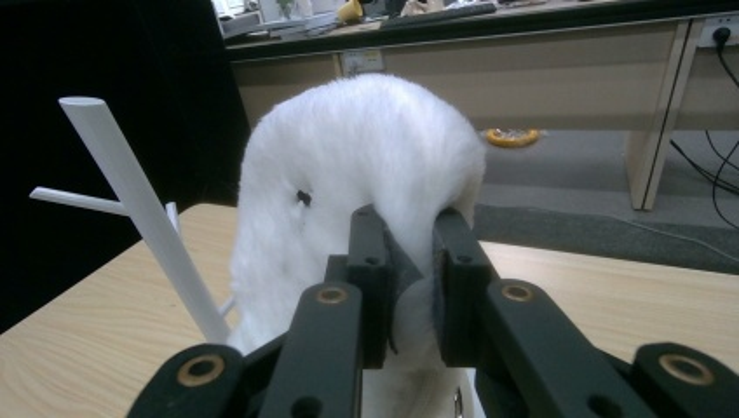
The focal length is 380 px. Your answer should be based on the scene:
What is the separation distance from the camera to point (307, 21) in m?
1.634

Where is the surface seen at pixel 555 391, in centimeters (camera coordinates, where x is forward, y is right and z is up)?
(5.0, 2.5, -2.4)

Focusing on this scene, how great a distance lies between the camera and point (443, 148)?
0.340 feet

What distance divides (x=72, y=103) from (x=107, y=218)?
0.977 meters

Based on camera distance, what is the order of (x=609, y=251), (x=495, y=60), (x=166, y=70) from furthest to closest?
(x=495, y=60) → (x=609, y=251) → (x=166, y=70)

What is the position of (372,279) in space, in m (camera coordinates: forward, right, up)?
(0.079, 0.001, -0.014)

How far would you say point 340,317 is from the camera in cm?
6.6

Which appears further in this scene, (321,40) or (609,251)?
(321,40)

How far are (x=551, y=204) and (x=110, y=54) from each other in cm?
160.5

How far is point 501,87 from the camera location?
1.422 meters

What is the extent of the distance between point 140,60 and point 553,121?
1397 mm

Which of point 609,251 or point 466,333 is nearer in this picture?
point 466,333

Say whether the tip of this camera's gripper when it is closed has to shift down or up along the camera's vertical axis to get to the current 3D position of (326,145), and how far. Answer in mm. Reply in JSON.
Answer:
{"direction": "up", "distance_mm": 29}

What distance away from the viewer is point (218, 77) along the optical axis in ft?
4.294

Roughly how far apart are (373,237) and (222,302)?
409 millimetres

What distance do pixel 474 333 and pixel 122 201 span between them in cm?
23.8

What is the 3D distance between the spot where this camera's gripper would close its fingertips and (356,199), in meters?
0.018

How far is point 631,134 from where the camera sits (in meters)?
1.596

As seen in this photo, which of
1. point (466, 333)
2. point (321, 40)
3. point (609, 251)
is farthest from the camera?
point (321, 40)

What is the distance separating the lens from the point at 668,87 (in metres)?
1.170

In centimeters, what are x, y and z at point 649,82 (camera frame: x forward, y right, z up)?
(119.5, 89.6, 40.8)

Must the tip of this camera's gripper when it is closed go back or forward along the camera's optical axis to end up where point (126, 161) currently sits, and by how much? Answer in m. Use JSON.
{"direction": "forward", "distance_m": 0.117}

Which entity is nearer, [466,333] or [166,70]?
[466,333]

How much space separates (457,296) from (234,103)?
4.761 ft

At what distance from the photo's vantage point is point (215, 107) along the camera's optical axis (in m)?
1.311

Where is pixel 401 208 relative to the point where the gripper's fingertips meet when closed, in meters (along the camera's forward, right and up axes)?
(-0.012, 0.000, 0.009)

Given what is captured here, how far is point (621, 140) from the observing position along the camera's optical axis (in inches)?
75.17
